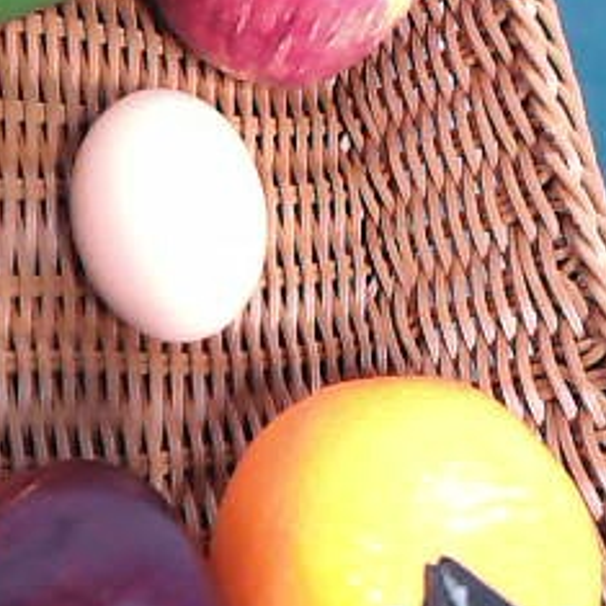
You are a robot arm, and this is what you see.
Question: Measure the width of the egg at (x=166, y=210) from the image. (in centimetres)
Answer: 4.4 centimetres

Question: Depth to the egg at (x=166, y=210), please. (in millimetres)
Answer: 254 millimetres

